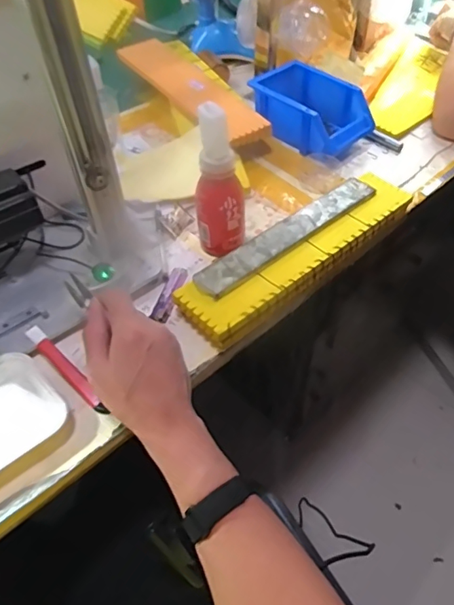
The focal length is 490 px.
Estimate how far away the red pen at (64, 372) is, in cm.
50.7
